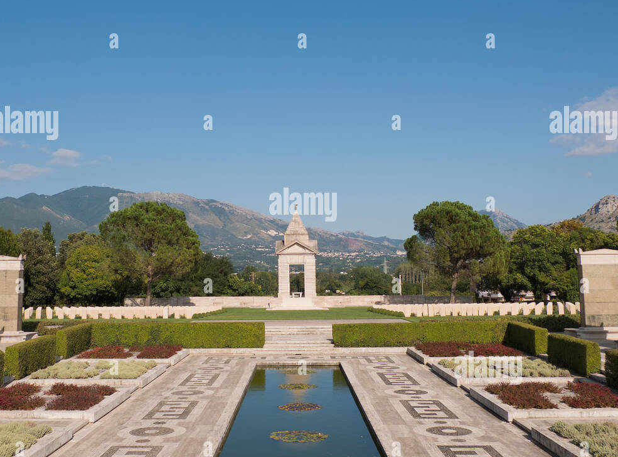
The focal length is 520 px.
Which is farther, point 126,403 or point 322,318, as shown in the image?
point 322,318

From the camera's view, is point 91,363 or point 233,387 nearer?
point 233,387

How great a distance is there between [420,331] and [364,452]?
18.2 metres

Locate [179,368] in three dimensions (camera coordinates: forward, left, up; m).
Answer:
(24.75, 6.25, -6.78)

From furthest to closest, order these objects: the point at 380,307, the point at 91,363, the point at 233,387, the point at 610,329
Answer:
the point at 380,307, the point at 610,329, the point at 91,363, the point at 233,387

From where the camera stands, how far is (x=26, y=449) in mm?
11984

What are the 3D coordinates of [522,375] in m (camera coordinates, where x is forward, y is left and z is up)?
(20.70, -8.57, -5.91)

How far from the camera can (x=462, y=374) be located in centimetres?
2104

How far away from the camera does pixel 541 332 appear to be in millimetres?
26163

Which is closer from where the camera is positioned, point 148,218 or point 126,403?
point 126,403

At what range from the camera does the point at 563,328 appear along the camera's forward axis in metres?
35.5

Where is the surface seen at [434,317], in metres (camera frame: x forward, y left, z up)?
(39.98, -9.72, -6.95)

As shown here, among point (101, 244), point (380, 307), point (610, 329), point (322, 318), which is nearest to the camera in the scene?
point (610, 329)

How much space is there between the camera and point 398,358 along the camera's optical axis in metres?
27.7

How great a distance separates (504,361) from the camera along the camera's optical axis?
23.6 meters

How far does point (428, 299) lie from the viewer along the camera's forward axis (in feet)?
194

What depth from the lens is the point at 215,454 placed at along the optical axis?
12672 millimetres

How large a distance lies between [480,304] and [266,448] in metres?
36.8

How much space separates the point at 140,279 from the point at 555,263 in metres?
46.9

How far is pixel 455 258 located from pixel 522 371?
1439 inches

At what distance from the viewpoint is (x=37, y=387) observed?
18.6 metres

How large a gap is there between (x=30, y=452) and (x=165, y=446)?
3038 mm

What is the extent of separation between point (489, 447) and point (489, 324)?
1848 cm
